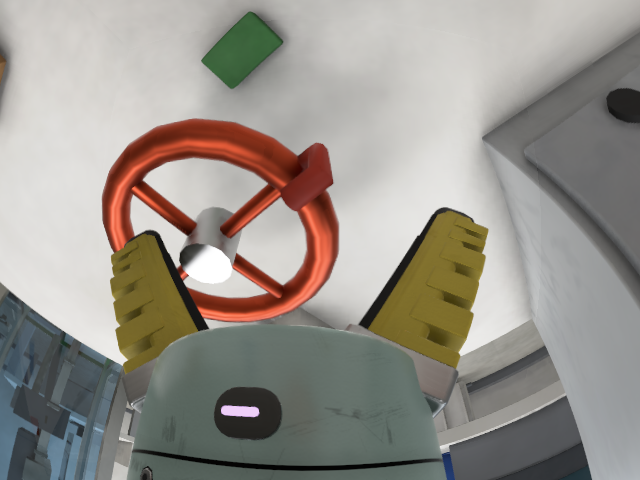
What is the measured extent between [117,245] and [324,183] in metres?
0.113

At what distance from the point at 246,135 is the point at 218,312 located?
0.110m

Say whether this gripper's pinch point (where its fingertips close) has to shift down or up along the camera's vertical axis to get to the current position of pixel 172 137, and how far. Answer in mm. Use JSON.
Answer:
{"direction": "up", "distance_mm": 41}

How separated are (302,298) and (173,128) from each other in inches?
4.10

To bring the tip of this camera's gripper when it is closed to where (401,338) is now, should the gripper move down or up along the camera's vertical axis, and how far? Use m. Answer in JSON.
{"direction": "down", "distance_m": 0.020}

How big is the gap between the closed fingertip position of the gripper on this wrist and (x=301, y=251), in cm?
14.9

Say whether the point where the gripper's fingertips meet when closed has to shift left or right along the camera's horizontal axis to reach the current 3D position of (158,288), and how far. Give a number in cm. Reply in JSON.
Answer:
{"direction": "left", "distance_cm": 3.9}

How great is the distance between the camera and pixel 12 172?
0.175 metres

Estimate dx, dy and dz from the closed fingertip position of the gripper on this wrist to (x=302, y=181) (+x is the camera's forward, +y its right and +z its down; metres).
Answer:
(-0.028, 0.005, -0.022)

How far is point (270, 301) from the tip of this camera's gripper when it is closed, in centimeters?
5.3

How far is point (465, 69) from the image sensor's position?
158 millimetres

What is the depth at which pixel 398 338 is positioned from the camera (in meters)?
0.060

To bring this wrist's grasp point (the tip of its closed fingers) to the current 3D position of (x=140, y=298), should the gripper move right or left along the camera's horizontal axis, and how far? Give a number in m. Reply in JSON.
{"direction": "left", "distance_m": 0.044}

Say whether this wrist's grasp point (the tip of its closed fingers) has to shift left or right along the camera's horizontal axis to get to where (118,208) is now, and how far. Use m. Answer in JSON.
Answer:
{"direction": "left", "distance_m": 0.083}

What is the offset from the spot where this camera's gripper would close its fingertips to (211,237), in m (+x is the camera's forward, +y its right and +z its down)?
(0.000, -0.037, -0.004)

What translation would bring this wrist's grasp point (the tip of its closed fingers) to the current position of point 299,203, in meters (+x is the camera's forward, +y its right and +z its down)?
(-0.025, 0.004, -0.015)

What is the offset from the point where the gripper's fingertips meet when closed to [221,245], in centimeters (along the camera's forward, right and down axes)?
(0.1, -3.2, 0.0)

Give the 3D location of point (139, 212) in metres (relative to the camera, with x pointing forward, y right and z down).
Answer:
(0.228, -0.170, -0.026)

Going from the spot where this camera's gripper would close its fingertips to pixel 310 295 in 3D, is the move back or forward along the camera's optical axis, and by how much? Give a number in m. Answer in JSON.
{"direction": "forward", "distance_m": 0.030}

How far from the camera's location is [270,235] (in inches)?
9.93
